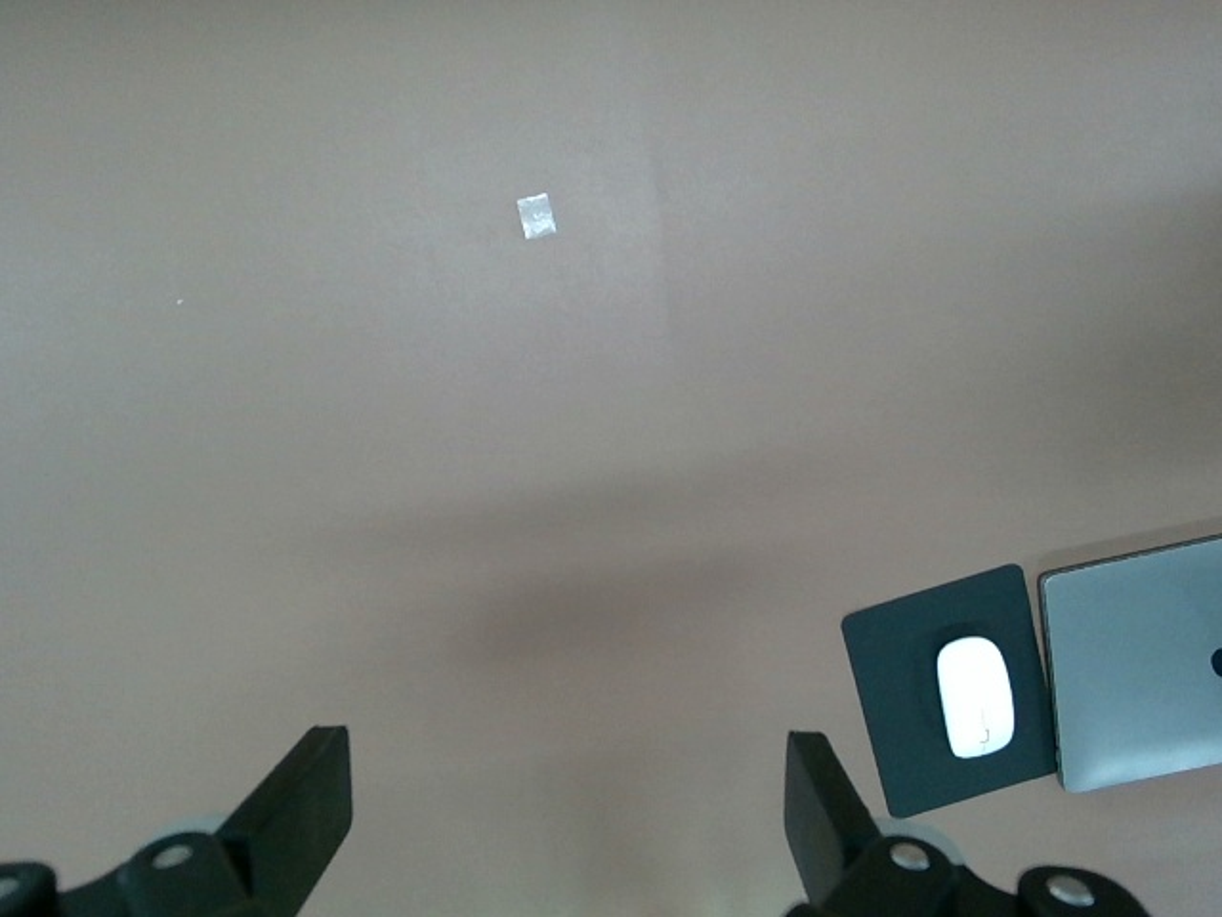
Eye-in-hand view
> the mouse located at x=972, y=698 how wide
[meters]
0.059 m
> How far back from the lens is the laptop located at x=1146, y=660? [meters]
0.637 m
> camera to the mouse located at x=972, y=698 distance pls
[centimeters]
62.8 cm
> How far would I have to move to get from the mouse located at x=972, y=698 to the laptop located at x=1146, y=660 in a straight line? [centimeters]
15.9 cm
